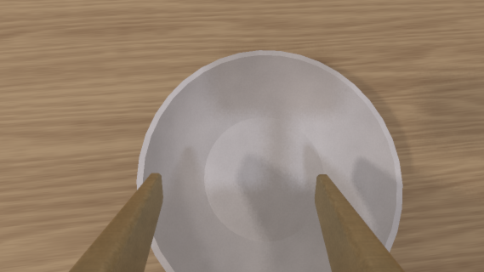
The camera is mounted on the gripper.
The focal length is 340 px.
gripper cam: up or down to line up with the point at (70, 257)? Answer: down
Find the depth of the point at (475, 131). Answer in m. Answer: 0.224
How far ahead of your fingertips is the bowl at pixel (264, 172), counting only the way the gripper faces? Answer in m. Answer: 0.054
Could you work out how far sideways the hand needs to shift to line up with the bowl at pixel (264, 172)? Answer in m. Answer: 0.014 right
what sideways move puts the gripper in line with the point at (70, 257)? Answer in m. Answer: 0.093 left
